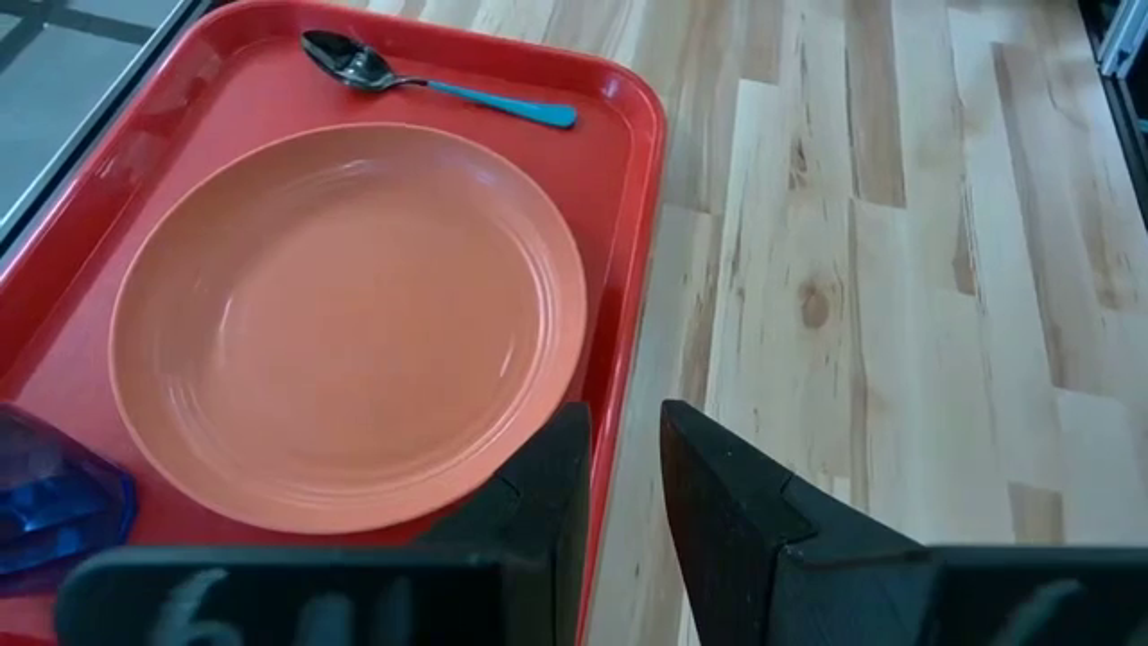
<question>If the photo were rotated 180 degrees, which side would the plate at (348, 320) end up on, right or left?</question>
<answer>right</answer>
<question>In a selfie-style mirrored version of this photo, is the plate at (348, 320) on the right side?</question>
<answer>yes</answer>
